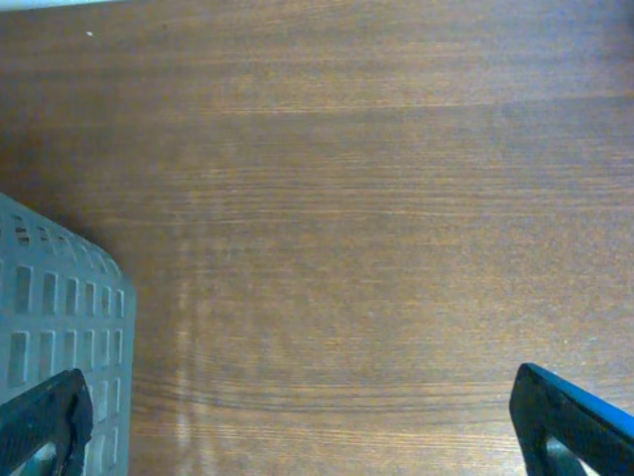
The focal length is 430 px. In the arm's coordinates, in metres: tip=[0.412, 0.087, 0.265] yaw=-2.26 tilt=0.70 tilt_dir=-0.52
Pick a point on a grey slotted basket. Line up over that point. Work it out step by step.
Grey slotted basket: pixel (7, 296)
Where the gripper would land: (348, 353)
Error right in the picture ≈ -0.167 m
Error up in the picture ≈ 0.032 m
Picture right, in the arm's axes = (cos(yaw), sin(yaw)) = (cos(-2.26), sin(-2.26)) = (-0.636, -0.772)
Picture up, in the arm's axes = (-sin(yaw), cos(yaw)) = (0.772, -0.636)
Move = error right * picture right + error up * picture up = -0.167 * (-0.636, -0.772) + 0.032 * (0.772, -0.636) = (0.131, 0.109) m
Goal = tip + move = (0.412, 0.087) + (0.131, 0.109) = (0.543, 0.196) m
Length of the move = sqrt(0.131^2 + 0.109^2) = 0.170 m
Lined up already (within 0.02 m)? 0.170 >= 0.02, so no
